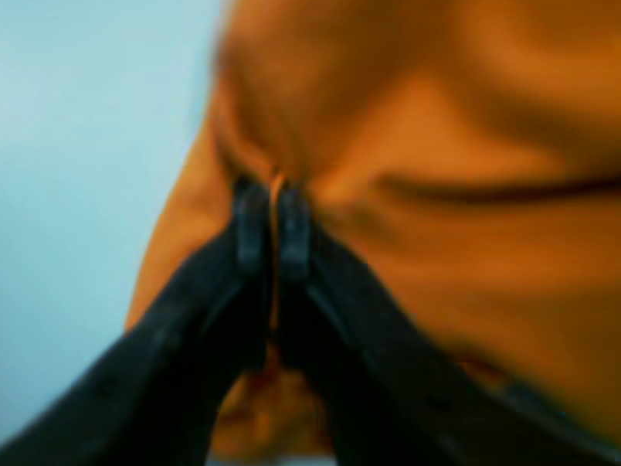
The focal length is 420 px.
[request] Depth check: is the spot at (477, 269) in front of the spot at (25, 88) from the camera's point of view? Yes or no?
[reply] Yes.
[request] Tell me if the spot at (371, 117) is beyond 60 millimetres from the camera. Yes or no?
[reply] Yes.
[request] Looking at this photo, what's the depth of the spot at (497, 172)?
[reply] 119 millimetres, roughly.
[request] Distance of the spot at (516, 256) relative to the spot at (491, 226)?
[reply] approx 11 millimetres
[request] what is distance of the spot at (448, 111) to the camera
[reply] The depth is 122 millimetres.
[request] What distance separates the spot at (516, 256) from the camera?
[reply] About 123 millimetres from the camera.
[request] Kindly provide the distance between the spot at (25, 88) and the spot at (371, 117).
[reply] Close to 130 millimetres.
